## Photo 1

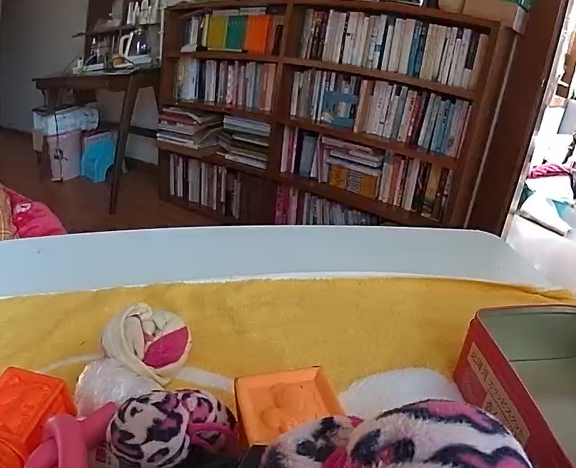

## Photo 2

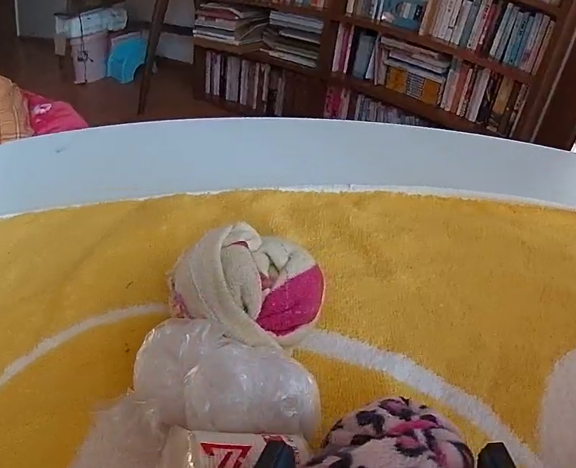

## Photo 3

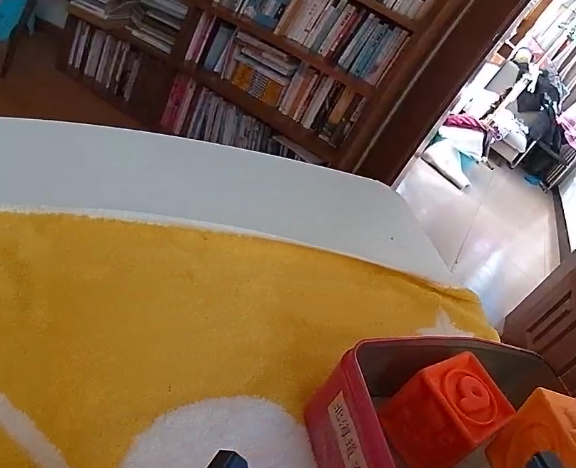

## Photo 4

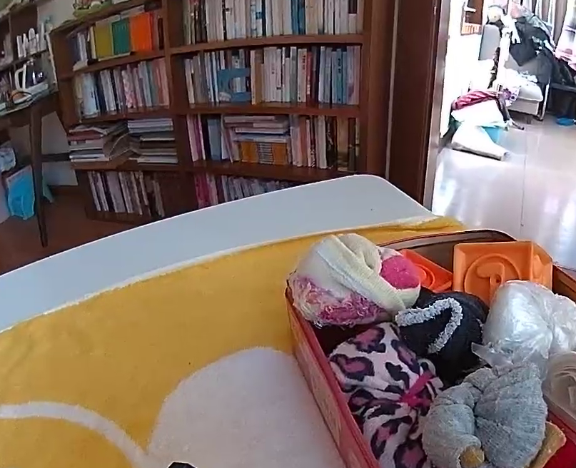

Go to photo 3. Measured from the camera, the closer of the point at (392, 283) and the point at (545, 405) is the point at (545, 405).
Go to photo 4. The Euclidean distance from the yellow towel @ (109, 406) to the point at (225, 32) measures 155 centimeters.
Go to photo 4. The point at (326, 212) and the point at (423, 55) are 115 centimeters apart.
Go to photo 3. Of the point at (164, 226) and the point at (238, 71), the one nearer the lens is the point at (164, 226).
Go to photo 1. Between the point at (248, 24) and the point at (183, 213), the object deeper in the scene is the point at (183, 213).
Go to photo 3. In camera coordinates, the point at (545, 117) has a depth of 378 centimeters.
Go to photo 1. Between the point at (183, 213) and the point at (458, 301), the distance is 201 centimeters.
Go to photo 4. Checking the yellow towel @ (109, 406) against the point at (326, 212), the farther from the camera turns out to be the point at (326, 212).
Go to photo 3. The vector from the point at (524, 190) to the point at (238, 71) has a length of 318 centimeters.
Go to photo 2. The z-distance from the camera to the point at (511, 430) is 16 centimeters.
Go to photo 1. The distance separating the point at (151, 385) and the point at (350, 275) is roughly 25 centimeters.
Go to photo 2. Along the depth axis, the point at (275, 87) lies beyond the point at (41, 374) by 173 centimeters.
